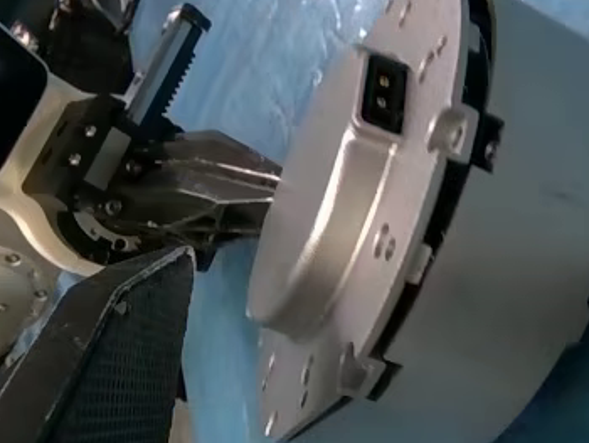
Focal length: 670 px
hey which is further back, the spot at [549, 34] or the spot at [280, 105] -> The spot at [280, 105].
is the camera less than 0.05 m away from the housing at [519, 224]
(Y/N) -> N.
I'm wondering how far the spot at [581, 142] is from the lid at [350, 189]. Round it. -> Around 0.03 m.
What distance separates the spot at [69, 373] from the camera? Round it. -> Around 0.07 m.
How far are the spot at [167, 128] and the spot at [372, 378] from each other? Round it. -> Around 0.14 m.
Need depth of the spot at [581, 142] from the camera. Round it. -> Around 0.09 m.
